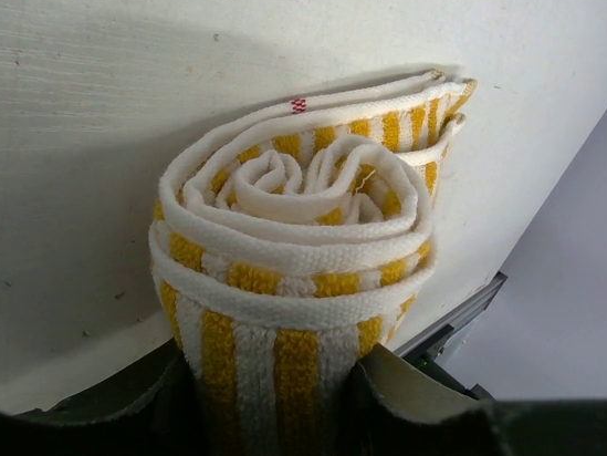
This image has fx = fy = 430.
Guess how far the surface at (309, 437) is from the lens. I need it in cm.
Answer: About 9.5 cm
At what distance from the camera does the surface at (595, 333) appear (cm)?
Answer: About 64.5 cm
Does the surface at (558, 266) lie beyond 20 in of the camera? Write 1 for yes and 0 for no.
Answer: 1
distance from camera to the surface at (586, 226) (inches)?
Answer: About 24.6 in
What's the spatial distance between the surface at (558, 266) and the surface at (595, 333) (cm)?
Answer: About 11.3 cm
